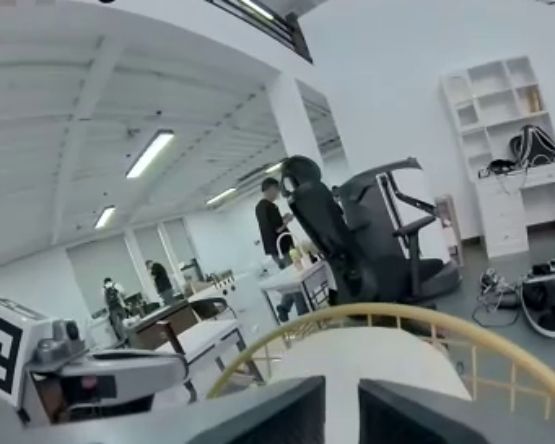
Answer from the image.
<question>How far does the camera sit from the spot at (463,145) (metres)?</question>
<answer>The z-distance from the camera to the spot at (463,145) is 1.89 metres.</answer>
<question>The spot at (516,82) further away than the cushion located at (365,360)? (yes/no)
Not visible? Then just say "n/a".</question>
<answer>Yes.</answer>
